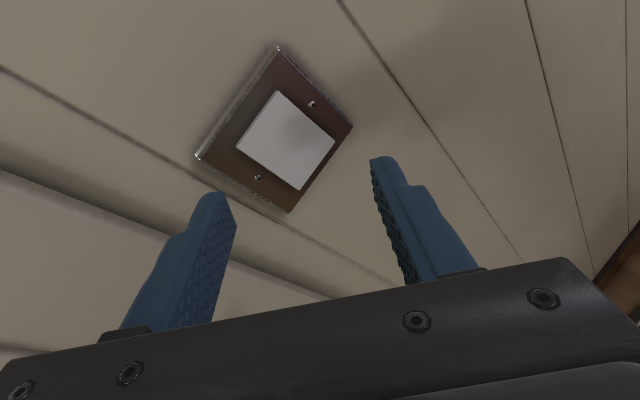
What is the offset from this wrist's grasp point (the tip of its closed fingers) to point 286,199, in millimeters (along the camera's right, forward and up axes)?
(-16, 106, -2)

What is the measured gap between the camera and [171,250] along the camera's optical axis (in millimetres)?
115

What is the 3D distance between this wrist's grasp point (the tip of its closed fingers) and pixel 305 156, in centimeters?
9.3

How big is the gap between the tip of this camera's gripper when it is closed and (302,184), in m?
0.095

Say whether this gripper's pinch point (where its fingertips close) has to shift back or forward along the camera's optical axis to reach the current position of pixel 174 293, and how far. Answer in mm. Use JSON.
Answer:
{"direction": "back", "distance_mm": 55}

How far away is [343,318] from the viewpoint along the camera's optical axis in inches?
2.42

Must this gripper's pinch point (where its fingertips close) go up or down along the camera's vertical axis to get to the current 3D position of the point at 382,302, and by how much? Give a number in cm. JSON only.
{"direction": "down", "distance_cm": 2.1}

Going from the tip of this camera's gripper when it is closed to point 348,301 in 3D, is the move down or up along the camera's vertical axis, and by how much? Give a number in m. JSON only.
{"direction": "down", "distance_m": 0.021}

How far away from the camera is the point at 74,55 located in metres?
0.166

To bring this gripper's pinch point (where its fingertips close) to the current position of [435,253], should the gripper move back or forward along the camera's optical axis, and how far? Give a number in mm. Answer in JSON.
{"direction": "back", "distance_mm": 64}

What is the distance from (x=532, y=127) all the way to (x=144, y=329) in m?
0.474

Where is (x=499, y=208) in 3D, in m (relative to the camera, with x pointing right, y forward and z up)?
(0.245, 0.473, -0.012)

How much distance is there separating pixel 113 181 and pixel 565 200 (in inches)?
26.19

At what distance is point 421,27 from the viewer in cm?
27.0

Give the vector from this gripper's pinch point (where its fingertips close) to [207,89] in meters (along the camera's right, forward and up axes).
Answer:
(-0.058, 0.053, 0.063)

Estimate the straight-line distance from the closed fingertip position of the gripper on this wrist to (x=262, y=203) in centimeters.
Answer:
11.4

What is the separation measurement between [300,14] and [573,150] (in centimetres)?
50.0

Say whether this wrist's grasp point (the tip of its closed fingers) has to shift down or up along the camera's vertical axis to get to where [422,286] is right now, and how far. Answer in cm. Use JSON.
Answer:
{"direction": "down", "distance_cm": 1.8}

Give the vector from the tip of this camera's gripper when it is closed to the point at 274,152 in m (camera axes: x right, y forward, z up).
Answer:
(-0.022, 0.078, 0.029)

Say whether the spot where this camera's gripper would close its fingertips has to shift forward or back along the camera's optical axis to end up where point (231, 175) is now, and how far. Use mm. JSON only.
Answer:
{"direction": "forward", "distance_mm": 74}
